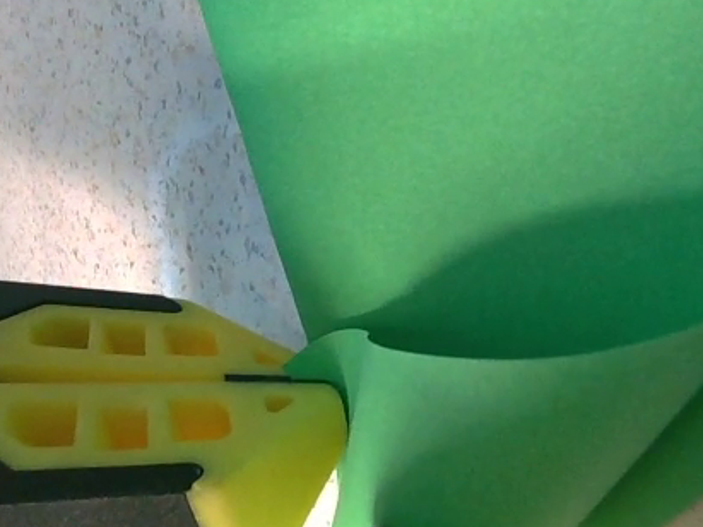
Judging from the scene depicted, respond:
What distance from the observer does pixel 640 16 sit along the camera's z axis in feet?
0.235

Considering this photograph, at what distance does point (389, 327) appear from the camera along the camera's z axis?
113mm

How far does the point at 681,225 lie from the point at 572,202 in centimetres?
1.4

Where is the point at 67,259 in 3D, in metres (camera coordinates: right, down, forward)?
(-0.119, -0.001, 0.282)

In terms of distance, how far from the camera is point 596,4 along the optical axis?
75 mm

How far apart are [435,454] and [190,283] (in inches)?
4.43

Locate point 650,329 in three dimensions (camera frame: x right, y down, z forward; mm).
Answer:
(34, 8, 75)

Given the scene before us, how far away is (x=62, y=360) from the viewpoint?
0.366ft

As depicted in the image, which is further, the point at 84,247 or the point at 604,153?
the point at 84,247

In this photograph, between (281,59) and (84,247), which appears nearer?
(281,59)

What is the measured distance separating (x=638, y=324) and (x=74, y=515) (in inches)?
2.99

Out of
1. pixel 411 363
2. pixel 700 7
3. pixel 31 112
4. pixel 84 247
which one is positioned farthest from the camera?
pixel 31 112

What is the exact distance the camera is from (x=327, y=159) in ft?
0.393

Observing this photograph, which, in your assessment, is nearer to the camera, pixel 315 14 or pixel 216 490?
pixel 216 490

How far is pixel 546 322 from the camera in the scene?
0.284 ft

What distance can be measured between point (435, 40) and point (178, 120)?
9.3cm

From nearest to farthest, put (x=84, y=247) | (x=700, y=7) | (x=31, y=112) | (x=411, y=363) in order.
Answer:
(x=700, y=7) → (x=411, y=363) → (x=84, y=247) → (x=31, y=112)

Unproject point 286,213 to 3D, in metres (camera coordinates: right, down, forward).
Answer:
(-0.013, -0.010, 0.133)

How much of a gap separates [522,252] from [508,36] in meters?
0.027

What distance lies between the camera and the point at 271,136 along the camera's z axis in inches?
5.20

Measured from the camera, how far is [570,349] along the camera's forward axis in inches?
3.31

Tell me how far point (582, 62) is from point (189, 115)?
0.110 metres

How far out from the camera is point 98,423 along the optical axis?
0.099 m
